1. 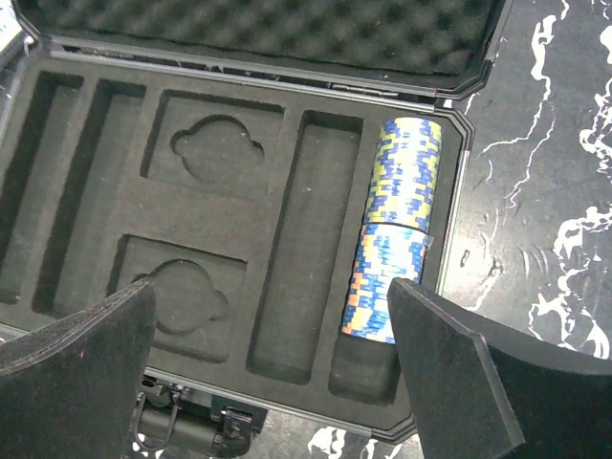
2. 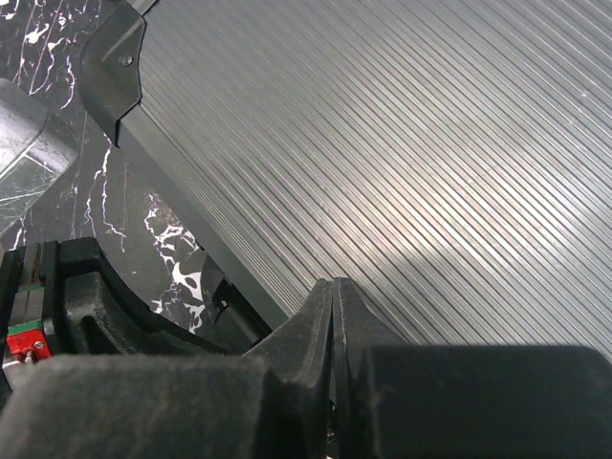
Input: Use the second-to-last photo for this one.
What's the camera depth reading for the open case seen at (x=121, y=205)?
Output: The open case seen at (x=121, y=205) lies at roughly 0.275m from the camera.
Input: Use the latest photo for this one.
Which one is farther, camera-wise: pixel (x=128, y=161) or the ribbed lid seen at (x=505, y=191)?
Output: When pixel (x=128, y=161) and the ribbed lid seen at (x=505, y=191) are compared by camera distance, the farther is pixel (x=128, y=161).
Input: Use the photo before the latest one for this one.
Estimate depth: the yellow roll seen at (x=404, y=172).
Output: The camera depth at the yellow roll seen at (x=404, y=172) is 0.250m.
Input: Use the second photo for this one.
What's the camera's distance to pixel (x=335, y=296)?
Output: The camera is separated from pixel (x=335, y=296) by 0.121m.
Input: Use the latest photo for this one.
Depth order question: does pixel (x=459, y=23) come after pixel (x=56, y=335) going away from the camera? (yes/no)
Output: Yes
